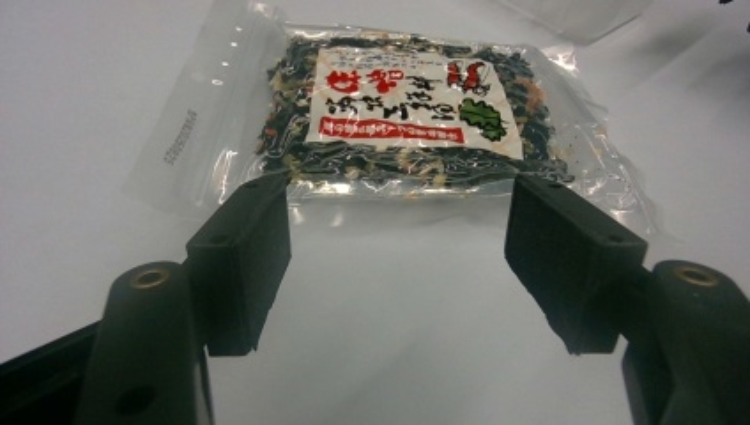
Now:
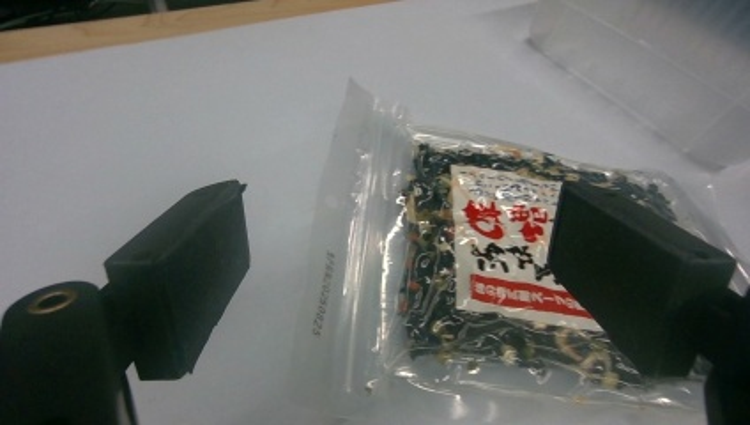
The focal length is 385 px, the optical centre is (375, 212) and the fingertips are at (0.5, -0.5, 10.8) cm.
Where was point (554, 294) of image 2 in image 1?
[398, 125]
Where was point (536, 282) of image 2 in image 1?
[383, 119]
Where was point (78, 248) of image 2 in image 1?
out of view
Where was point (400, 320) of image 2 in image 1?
[255, 156]
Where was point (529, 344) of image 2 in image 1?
[370, 161]
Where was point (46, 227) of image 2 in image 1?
out of view
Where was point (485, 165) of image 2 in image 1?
[352, 45]
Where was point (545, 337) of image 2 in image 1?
[385, 155]
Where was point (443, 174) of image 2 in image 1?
[310, 55]
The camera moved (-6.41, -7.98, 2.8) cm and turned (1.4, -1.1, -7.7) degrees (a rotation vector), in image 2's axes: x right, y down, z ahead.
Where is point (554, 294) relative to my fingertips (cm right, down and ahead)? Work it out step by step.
Same point in image 1: (398, 125)
Lens distortion: small
Without the rotation = (398, 125) rotated by (-1.4, 1.1, 7.7) degrees = (416, 139)
Parallax in y = 139 - 294 = -155 px
Pixels from centre = 139 - 212 = -73 px
Depth = (focal length · move down - pixels from centre · move ahead) / parallax = (385 · (-7.98) - (-73) · 2.8) / (-155) = (-3072.3 - (-204.4)) / (-155) = -2867.9 / (-155) = 18.5 cm
Right of the camera = (x - centre x) · depth / focal length = (554 - 375) · 18.5 / 385 = 8.6 cm
Down from the camera = (y - centre y) · depth / focal length = (294 - 212) · 18.5 / 385 = 3.9 cm
From the fingertips = (right, down, depth) - fingertips = (8.6, 3.9, 18.5) - (0.5, -0.5, 10.8) = (8.1, 4.4, 7.7) cm
Would closing now pinch that exact spot? no
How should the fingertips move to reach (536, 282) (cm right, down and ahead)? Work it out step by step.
Same point in image 1: (383, 119)
Lens distortion: small
Without the rotation = (383, 119) rotated by (-1.4, 1.1, 7.7) degrees = (402, 131)
Parallax in y = 131 - 282 = -151 px
Pixels from centre = 131 - 212 = -81 px
Depth = (focal length · move down - pixels from centre · move ahead) / parallax = (385 · (-7.98) - (-81) · 2.8) / (-151) = (-3072.3 - (-226.8)) / (-151) = -2845.5 / (-151) = 18.8 cm
Right of the camera = (x - centre x) · depth / focal length = (536 - 375) · 18.8 / 385 = 7.9 cm
Down from the camera = (y - centre y) · depth / focal length = (282 - 212) · 18.8 / 385 = 3.4 cm
From the fingertips = (right, down, depth) - fingertips = (7.9, 3.4, 18.8) - (0.5, -0.5, 10.8) = (7.4, 3.9, 8.0) cm
Would closing now pinch that exact spot? no
